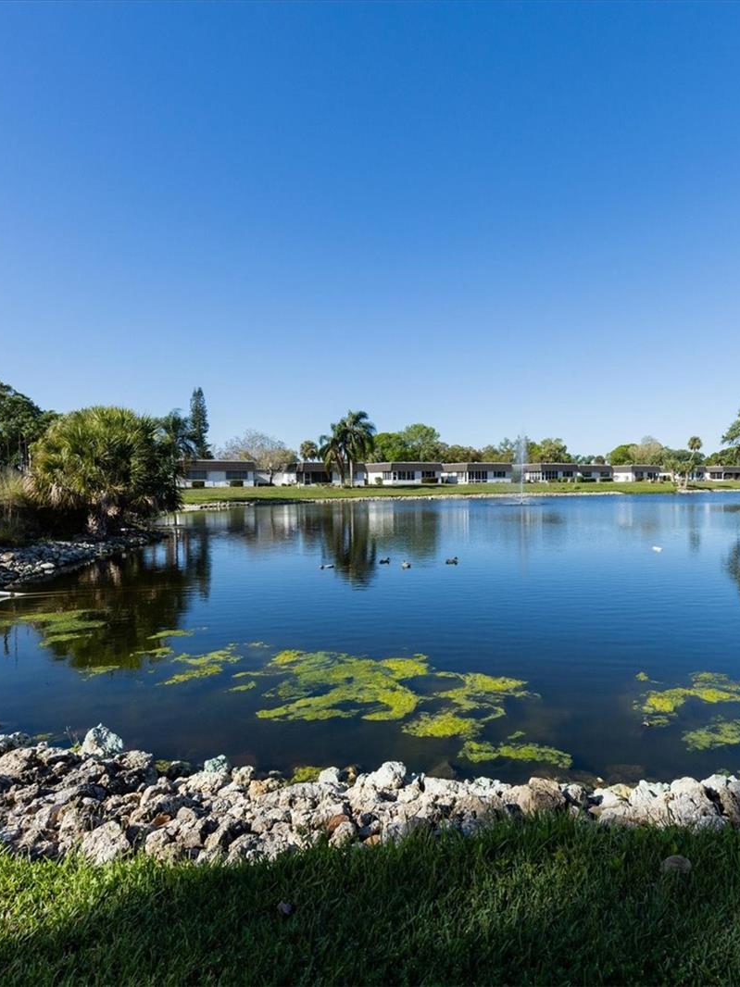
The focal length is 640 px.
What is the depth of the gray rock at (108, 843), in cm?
382.6
